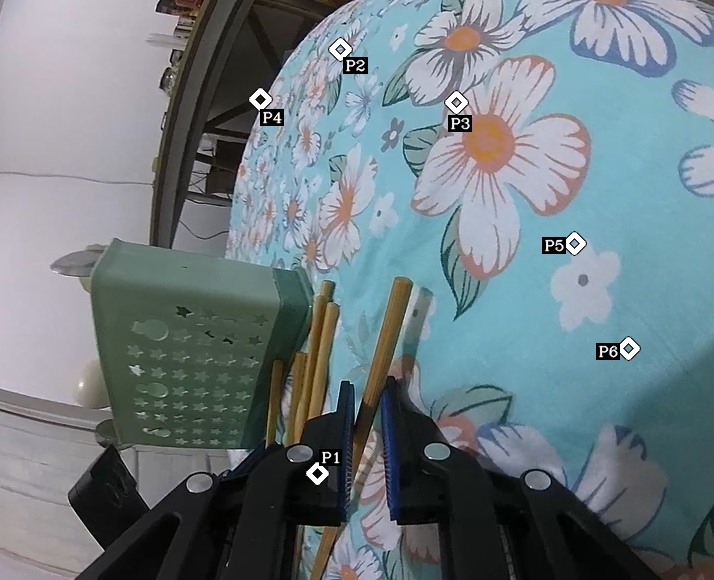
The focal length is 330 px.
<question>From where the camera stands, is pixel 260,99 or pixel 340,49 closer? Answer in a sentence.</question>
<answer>In the depth comparison of pixel 260,99 and pixel 340,49, the closer one is pixel 340,49.</answer>
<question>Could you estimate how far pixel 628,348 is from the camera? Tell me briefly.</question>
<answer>Pixel 628,348 sits 4.9 centimetres from the camera.</answer>
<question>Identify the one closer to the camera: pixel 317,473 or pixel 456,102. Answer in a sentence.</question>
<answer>When pixel 317,473 and pixel 456,102 are compared by distance to the camera, the closer is pixel 317,473.</answer>
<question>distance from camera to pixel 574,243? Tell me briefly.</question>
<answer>The camera's distance to pixel 574,243 comes out to 6.3 centimetres.</answer>
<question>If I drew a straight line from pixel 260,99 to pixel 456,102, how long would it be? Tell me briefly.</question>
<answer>Straight-line distance, pixel 260,99 to pixel 456,102: 175.9 centimetres.</answer>
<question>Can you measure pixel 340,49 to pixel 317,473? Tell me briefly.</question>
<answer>The distance separating pixel 340,49 and pixel 317,473 is roughly 29.5 centimetres.</answer>
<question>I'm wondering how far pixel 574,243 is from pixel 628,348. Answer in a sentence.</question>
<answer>Measured in 3D, the distance from pixel 628,348 to pixel 574,243 is 2.7 centimetres.</answer>
